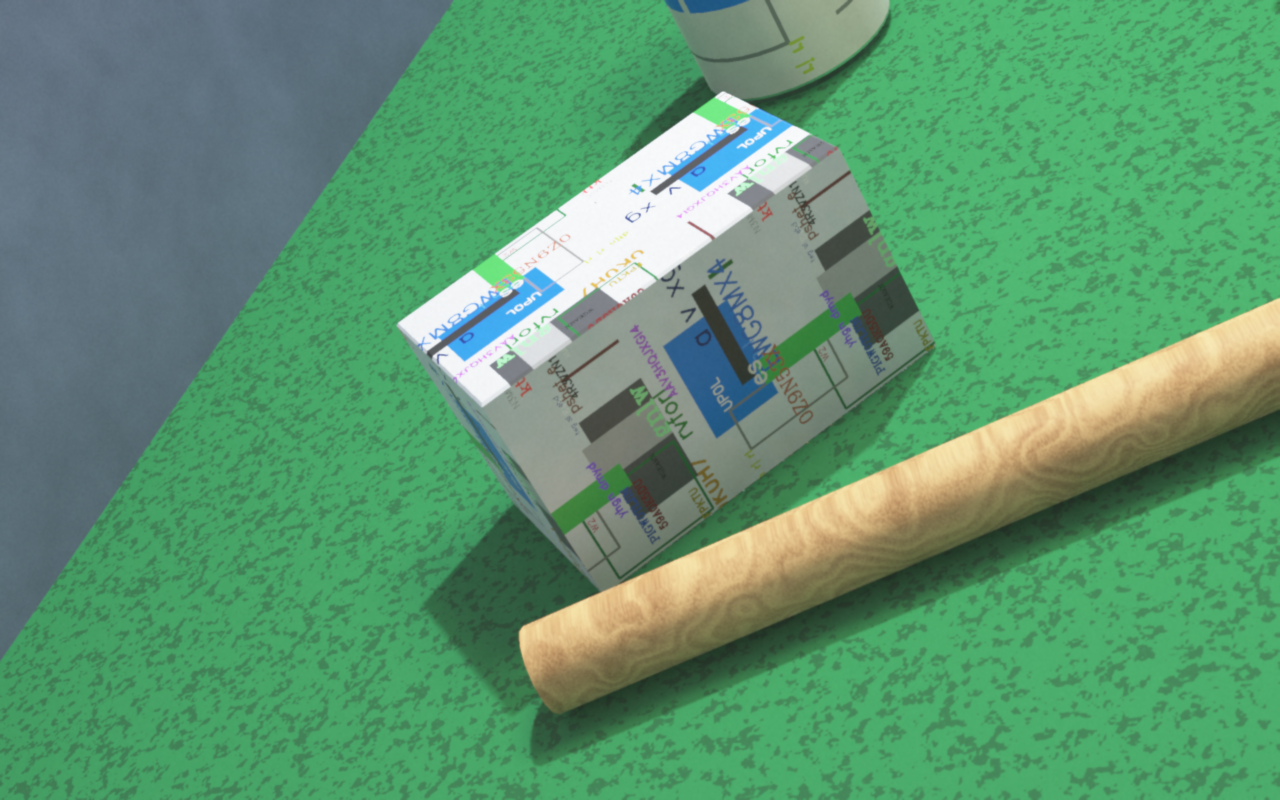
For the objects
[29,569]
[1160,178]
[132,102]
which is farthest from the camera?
[132,102]

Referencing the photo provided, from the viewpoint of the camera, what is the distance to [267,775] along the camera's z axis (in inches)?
24.57

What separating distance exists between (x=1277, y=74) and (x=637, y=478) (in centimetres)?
23.4

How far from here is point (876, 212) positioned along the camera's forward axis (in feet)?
2.32

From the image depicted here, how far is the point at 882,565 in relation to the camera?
55.4cm

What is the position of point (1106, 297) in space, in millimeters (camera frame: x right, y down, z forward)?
(131, -29, 616)

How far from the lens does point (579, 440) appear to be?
595 mm

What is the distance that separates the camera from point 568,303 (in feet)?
1.96

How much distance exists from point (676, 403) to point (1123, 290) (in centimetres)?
12.9

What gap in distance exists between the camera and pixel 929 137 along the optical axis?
729 mm

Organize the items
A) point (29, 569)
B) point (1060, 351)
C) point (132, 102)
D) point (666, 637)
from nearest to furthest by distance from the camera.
1. point (666, 637)
2. point (1060, 351)
3. point (29, 569)
4. point (132, 102)

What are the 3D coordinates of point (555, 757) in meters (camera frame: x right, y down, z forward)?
(-0.022, 0.093, 0.572)

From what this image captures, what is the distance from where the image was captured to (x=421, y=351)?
622 millimetres

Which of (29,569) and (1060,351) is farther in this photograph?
(29,569)

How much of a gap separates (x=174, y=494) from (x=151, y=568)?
4.1cm

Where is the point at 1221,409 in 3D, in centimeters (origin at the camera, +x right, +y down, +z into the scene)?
(14.1, 0.2, 53.5)

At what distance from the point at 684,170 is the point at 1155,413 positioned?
0.527 feet

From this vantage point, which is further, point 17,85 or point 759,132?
point 17,85

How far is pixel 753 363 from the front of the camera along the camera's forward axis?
610 mm

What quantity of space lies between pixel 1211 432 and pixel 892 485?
0.259 feet

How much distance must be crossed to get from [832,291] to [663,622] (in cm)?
11.2

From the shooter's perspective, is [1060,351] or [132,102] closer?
[1060,351]

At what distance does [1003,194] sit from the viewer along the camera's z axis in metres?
0.68
